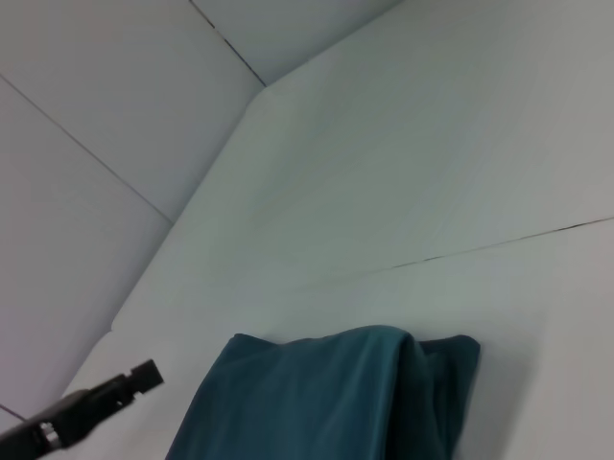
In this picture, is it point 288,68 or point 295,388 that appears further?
point 288,68

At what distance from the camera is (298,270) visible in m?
0.587

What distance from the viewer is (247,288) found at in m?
0.639

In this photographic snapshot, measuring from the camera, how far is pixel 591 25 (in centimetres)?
52.2

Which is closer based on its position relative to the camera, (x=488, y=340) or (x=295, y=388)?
(x=488, y=340)

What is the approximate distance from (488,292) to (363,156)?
30.5cm

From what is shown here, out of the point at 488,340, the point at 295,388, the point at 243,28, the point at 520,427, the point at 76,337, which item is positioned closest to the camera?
the point at 520,427

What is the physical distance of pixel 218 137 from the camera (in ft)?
3.643

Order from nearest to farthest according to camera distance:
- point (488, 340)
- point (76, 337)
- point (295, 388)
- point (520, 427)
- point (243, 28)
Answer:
1. point (520, 427)
2. point (488, 340)
3. point (295, 388)
4. point (76, 337)
5. point (243, 28)

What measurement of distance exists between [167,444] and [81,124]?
1.892 ft

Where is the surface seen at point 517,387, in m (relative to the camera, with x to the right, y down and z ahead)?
(0.115, 0.088, 0.328)

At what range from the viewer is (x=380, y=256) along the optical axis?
505 millimetres

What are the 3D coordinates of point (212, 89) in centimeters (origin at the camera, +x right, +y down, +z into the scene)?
(-19.1, -27.2, 111.7)

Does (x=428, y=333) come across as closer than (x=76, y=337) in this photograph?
Yes

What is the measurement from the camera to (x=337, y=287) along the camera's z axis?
0.518m

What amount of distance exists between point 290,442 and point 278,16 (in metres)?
0.826

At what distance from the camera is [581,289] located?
1.124 ft

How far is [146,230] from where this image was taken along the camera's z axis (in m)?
0.973

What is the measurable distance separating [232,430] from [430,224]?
0.236 meters

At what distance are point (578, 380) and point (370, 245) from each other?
0.246 metres

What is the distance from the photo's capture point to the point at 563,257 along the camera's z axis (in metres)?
0.368

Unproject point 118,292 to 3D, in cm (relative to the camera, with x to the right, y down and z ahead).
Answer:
(-30.5, 9.7, 92.0)

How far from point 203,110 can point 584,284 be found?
87.5 cm
